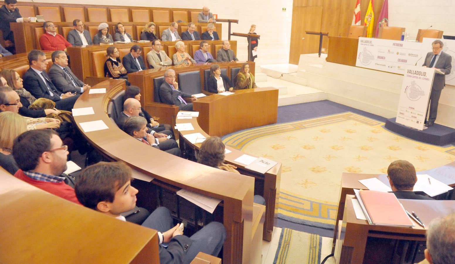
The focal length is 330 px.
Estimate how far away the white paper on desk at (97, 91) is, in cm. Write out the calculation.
Edge pixels: (89, 91), (106, 90)
True span ≈ 20.5 cm
Span in the image = sqrt((106 - 89)^2 + (91 - 90)^2) = 17 px
Distance from the camera = focal length * true span / span in the image = 330 * 20.5 / 17 = 397.9 cm
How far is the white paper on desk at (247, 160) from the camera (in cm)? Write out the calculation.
Edge pixels: (233, 160), (257, 158)
True span ≈ 19.2 cm
Span in the image = sqrt((257 - 233)^2 + (160 - 158)^2) = 24 px
Distance from the camera = focal length * true span / span in the image = 330 * 19.2 / 24 = 264.0 cm
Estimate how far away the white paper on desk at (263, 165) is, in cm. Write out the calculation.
Edge pixels: (244, 167), (277, 162)
True span ≈ 25.9 cm
Span in the image = sqrt((277 - 244)^2 + (167 - 162)^2) = 33 px
Distance from the camera = focal length * true span / span in the image = 330 * 25.9 / 33 = 259.0 cm
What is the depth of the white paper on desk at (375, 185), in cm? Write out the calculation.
Edge pixels: (359, 182), (389, 186)
True span ≈ 21.0 cm
Span in the image = sqrt((389 - 359)^2 + (186 - 182)^2) = 30 px
Distance from the camera = focal length * true span / span in the image = 330 * 21.0 / 30 = 231.0 cm
